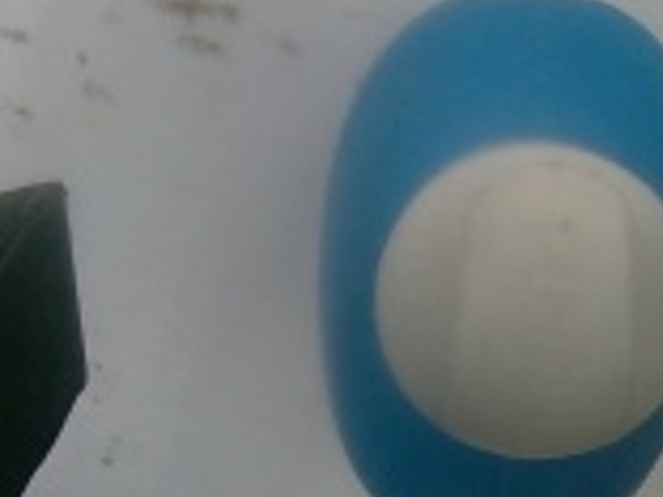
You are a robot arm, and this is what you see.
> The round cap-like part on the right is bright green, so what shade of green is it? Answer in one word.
White
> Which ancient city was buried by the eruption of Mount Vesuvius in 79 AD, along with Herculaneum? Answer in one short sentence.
Pompeii was buried by that eruption.
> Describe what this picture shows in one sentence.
A blurry close-up shows a blue object with a round white cap-like part on a pale, marked surface, with a dark gripper tip at the left edge.
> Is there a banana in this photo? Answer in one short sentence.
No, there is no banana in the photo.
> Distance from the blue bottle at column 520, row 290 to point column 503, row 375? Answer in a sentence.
It comes to 0.9 cm.
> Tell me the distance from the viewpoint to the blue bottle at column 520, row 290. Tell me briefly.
Around 8.6 cm.
